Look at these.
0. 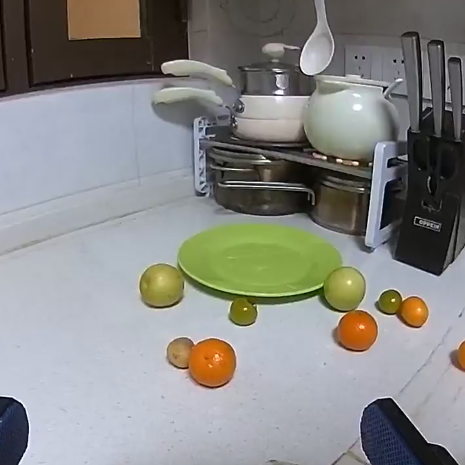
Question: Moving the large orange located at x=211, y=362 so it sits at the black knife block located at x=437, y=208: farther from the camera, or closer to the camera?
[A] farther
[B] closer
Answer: A

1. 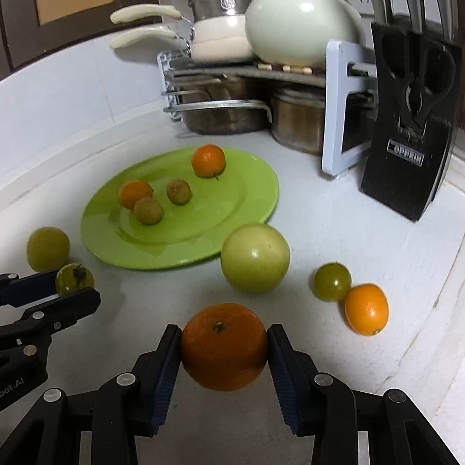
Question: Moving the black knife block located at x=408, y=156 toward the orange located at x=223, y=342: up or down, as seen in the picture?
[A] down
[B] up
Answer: A

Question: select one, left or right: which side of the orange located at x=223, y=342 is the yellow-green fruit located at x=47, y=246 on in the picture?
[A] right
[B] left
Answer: B

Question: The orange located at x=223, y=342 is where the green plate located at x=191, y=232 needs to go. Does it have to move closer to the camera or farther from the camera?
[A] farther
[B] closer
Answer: B

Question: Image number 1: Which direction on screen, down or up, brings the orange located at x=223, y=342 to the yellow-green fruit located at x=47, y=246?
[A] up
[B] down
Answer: A

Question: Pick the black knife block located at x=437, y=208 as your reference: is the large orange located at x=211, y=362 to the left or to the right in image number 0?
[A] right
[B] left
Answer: B

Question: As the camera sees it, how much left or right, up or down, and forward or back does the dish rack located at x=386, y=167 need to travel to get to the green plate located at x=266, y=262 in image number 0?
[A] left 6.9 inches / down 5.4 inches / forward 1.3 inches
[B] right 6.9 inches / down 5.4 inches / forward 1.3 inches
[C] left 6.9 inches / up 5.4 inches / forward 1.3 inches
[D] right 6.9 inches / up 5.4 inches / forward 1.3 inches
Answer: A

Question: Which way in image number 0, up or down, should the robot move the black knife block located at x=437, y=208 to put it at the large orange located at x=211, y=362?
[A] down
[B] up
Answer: A

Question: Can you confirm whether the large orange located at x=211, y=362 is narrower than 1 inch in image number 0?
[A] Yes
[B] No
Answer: B

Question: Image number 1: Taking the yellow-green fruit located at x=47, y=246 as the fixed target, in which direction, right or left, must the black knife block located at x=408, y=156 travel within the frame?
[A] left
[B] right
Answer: A

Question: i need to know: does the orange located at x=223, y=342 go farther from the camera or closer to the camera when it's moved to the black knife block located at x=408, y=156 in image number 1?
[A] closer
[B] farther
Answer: B

